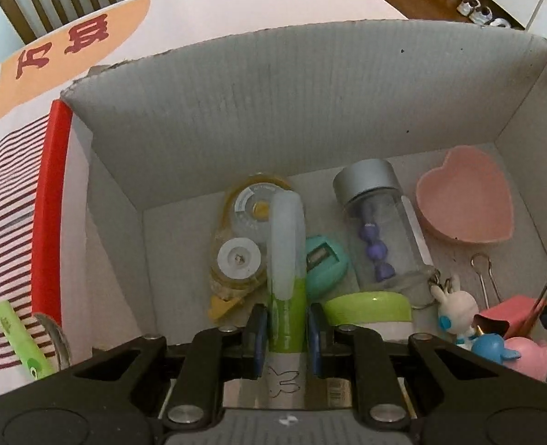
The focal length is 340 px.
What's the depth to the corrugated grey cardboard box near <291, 107>? In centimetres, please. Number only.
16.8
How far is the green-and-white pen near <287, 287> from me, looking through this camera? In centimetres, please. Number only.
14.8
Which is at less depth: the spot at pixel <509, 50> or the spot at pixel <334, 166>?
spot at pixel <509, 50>
whats closer to the camera the spot at pixel <345, 239> or the spot at pixel <69, 152>
spot at pixel <69, 152>
Depth-wise, how much farther is the spot at pixel <21, 195> than the spot at pixel <30, 320>? In centimetres, please. Number only.
3.3
